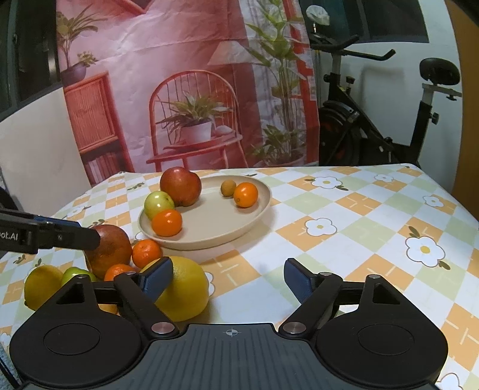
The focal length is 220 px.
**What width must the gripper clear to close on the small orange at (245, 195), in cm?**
Something like 3.6 cm.

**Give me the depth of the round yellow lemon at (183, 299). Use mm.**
It's roughly 160 mm from the lens.

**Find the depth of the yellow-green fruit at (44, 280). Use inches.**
6.8 in or so.

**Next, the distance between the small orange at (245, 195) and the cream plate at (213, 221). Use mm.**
That's roughly 58 mm.

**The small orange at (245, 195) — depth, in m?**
Approximately 0.319 m.

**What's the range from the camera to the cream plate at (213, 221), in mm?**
316 mm from the camera.

